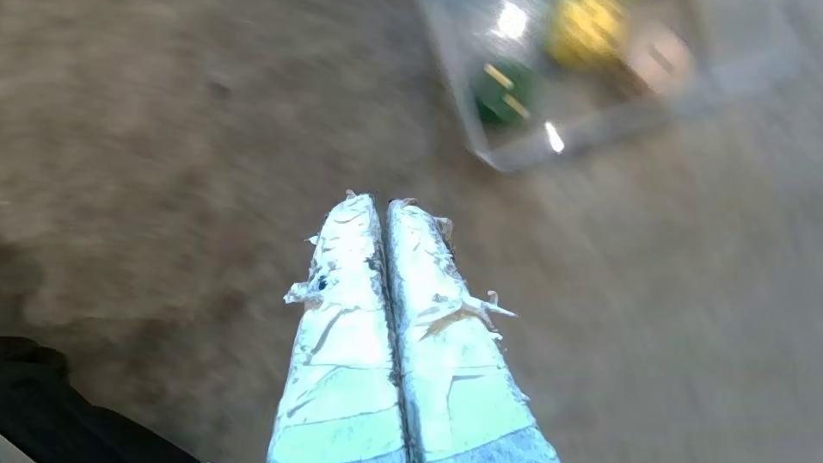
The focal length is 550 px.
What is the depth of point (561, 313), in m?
0.547
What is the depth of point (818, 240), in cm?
53.8
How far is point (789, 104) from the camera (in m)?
0.525
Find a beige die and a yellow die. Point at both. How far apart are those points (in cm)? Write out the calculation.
Beige die: pixel (658, 62), depth: about 51.8 cm
Yellow die: pixel (589, 32), depth: about 50.1 cm
Offset in the image plane: about 7.7 cm
Depth offset = 51.8 - 50.1 = 1.7 cm
Straight-line distance = sqrt(offset in the image plane^2 + depth offset^2) = sqrt(7.7^2 + 1.7^2) = 7.9 cm
